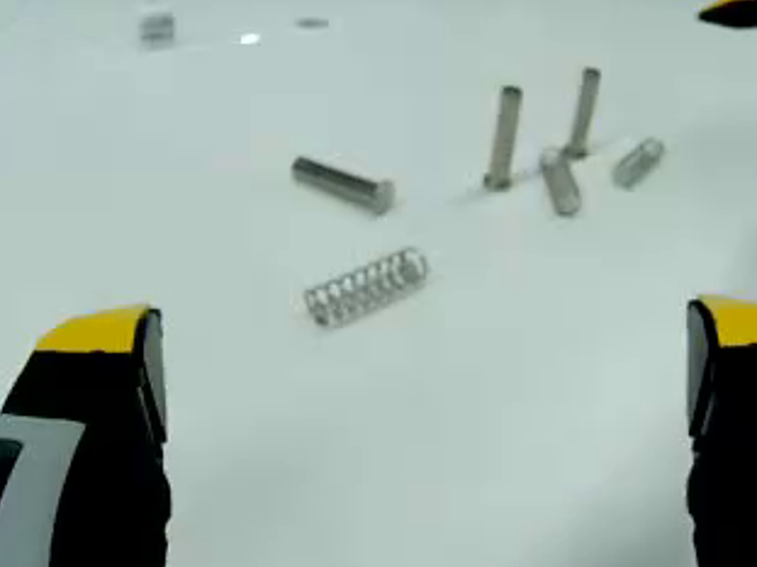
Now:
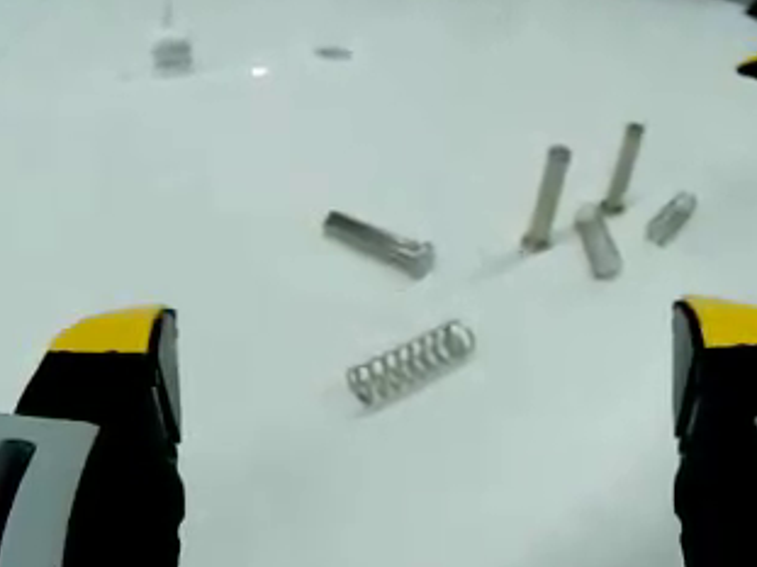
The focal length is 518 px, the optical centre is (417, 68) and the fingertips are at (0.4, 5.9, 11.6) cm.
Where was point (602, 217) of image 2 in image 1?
[566, 161]
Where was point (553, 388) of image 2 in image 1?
[509, 313]
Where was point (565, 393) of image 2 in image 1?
[521, 318]
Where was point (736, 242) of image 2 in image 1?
[704, 186]
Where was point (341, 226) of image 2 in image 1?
[308, 170]
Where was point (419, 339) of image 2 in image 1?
[375, 265]
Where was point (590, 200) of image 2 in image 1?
[554, 145]
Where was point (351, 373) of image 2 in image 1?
[309, 295]
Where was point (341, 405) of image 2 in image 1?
[304, 325]
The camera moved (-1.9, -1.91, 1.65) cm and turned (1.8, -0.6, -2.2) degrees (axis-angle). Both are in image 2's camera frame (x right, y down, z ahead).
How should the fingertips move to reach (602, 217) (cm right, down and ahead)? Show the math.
In image 1: (566, 161)
Lens distortion: too large to triangulate
Estimated depth: about 28.2 cm
Right of the camera: about 10.8 cm
Down from the camera: about 8.8 cm
From the fingertips = (right, down, depth) - fingertips = (10.8, 8.8, 28.2) - (0.4, 5.9, 11.6) = (10.4, 2.9, 16.6) cm
Between the fingers? no
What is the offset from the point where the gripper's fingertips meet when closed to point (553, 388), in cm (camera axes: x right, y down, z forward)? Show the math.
In image 1: (509, 313)
Lens distortion: too large to triangulate
Estimated depth: about 17.2 cm
Right of the camera: about 5.4 cm
Down from the camera: about 12.7 cm
From the fingertips = (right, down, depth) - fingertips = (5.4, 12.7, 17.2) - (0.4, 5.9, 11.6) = (5.0, 6.8, 5.6) cm
Between the fingers? no
